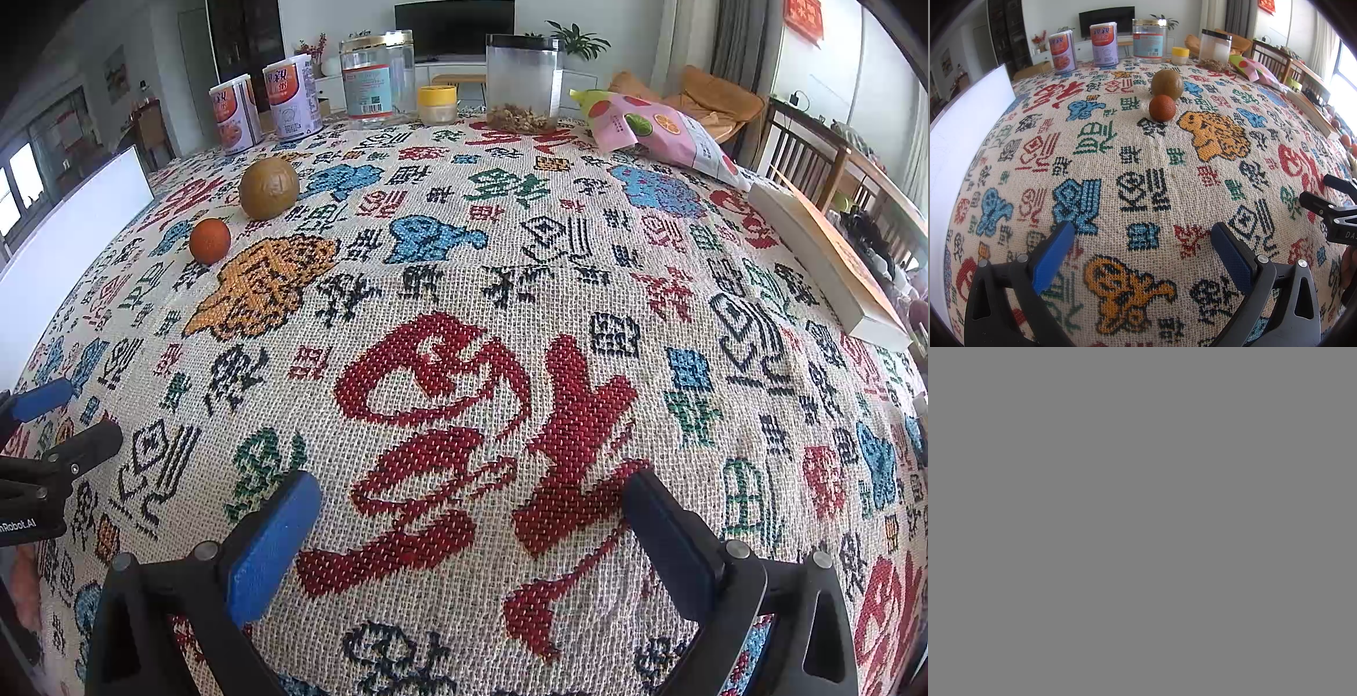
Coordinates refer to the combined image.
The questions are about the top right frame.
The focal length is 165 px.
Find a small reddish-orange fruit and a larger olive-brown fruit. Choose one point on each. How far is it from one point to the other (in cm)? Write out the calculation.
Small reddish-orange fruit: at (1162, 108), depth ≈ 16.7 cm
Larger olive-brown fruit: at (1167, 84), depth ≈ 19.1 cm
Offset in the image plane ≈ 4.8 cm
Depth offset = 19.1 - 16.7 = 2.4 cm
Distance = √(offset in the image plane² + depth offset²) = √(4.8² + 2.4²) = 5.4 cm
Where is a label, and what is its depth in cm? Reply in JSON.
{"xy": [1149, 40], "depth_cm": 29.1}
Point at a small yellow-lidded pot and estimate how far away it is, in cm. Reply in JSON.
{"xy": [1180, 55], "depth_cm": 32.7}
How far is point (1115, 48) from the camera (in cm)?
30.6
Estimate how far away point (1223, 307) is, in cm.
7.4
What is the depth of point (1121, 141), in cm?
16.5
